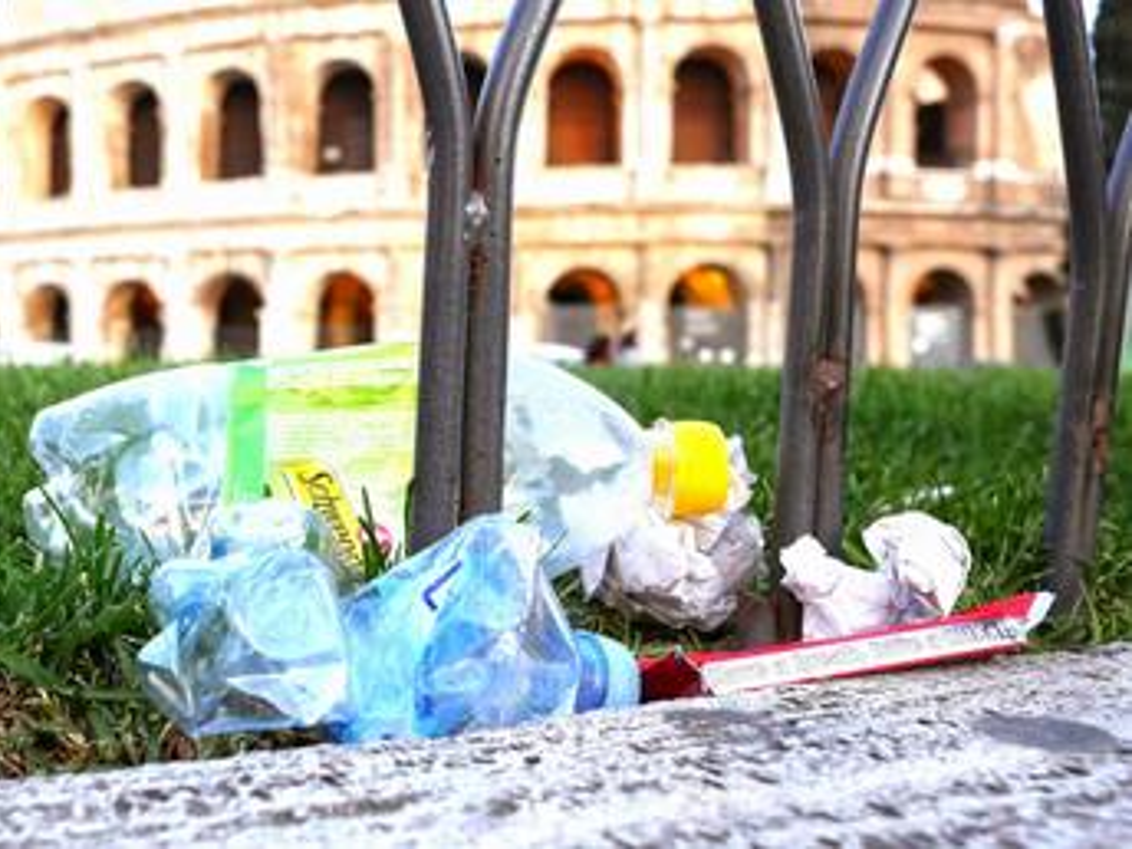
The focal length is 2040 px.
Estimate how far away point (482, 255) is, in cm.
55.5
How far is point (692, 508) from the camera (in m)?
0.670
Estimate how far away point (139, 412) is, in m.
0.769
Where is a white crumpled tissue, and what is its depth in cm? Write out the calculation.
Pixel: (886, 587)
Opposite edges: (791, 593), (969, 554)
Size in pixels = sqrt((969 - 791)^2 + (593 - 554)^2) = 182 px
True size: about 5.4 cm
Depth = focal length * true size / size in pixels = 2040 * 5.4 / 182 = 60.5 cm
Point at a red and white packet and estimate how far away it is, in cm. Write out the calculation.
Pixel: (850, 653)
Opposite edges: (643, 686), (1041, 620)
Size in pixels = sqrt((1041 - 643)^2 + (686 - 620)^2) = 403 px
True size: about 11.2 cm
Depth = focal length * true size / size in pixels = 2040 * 11.2 / 403 = 56.7 cm
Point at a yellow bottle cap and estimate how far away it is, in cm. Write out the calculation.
Pixel: (692, 468)
Opposite edges: (692, 518), (695, 422)
Size in pixels = sqrt((695 - 692)^2 + (518 - 422)^2) = 96 px
True size: about 3.1 cm
Depth = focal length * true size / size in pixels = 2040 * 3.1 / 96 = 65.9 cm
